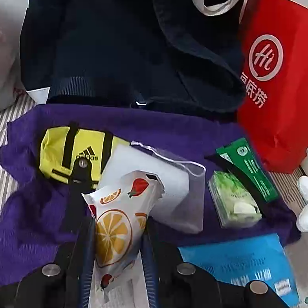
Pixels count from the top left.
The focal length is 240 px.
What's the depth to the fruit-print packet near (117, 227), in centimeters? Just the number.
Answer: 10.4
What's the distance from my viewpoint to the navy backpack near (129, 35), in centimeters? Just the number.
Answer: 35.3
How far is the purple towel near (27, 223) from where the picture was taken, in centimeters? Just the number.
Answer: 19.2
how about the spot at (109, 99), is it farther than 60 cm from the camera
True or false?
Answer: False
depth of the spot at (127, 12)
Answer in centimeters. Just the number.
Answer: 32.4
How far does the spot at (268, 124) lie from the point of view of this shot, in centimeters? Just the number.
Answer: 36.3
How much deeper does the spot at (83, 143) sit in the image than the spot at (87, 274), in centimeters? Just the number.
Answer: 20.5
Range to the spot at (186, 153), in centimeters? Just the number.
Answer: 36.2
